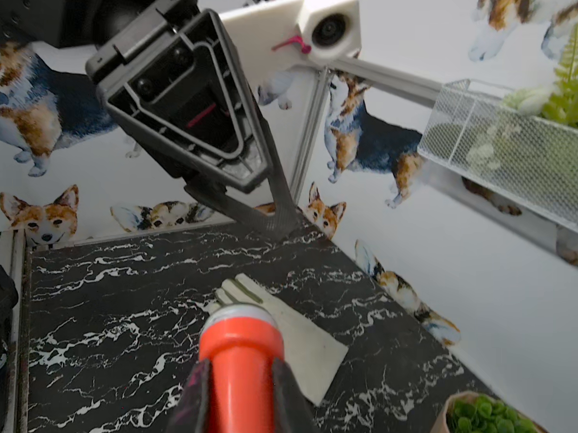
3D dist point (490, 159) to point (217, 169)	48.2 centimetres
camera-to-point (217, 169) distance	12.4 centimetres
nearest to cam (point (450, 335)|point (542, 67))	point (542, 67)
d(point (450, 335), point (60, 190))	86.5 centimetres
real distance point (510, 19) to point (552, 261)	36.5 centimetres
